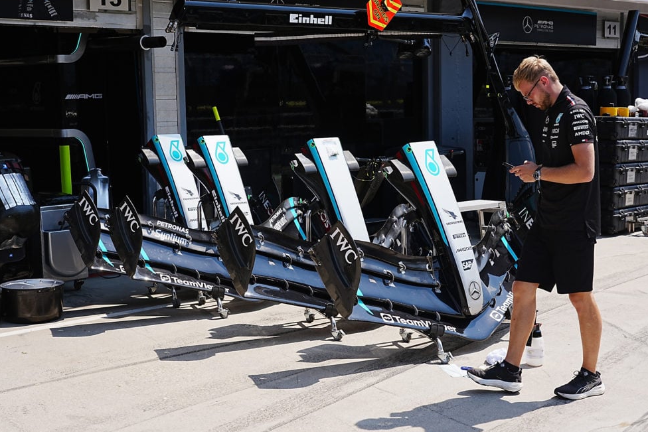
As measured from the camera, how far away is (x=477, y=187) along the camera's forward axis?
39.9 ft

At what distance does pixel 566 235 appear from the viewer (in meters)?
4.52

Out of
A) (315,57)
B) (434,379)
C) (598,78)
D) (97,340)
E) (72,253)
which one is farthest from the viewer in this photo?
(598,78)

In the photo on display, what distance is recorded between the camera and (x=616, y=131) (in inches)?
406

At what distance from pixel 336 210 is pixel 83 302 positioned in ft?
8.01

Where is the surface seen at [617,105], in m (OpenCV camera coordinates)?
(4.20, -1.58, 11.67)

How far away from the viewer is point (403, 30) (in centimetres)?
874

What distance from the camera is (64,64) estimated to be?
9698 millimetres

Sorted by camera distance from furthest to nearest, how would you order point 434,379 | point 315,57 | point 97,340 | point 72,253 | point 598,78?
point 598,78
point 315,57
point 72,253
point 97,340
point 434,379

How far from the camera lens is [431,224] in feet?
18.6

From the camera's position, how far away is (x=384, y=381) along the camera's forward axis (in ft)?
16.2

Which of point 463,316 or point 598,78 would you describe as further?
point 598,78

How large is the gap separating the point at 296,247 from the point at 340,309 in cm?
124

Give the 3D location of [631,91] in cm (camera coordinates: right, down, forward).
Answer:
(612, -249, 1629)

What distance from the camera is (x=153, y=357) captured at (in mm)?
5435

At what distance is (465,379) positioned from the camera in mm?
4946

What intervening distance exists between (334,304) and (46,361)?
1.92 metres

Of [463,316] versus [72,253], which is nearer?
[463,316]

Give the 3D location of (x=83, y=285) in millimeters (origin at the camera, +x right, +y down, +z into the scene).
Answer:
(-2279, 660, 7743)

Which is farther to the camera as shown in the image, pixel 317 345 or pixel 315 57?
pixel 315 57

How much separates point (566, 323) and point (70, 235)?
4220mm

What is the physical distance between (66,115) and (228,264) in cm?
502

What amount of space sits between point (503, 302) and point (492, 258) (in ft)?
1.31
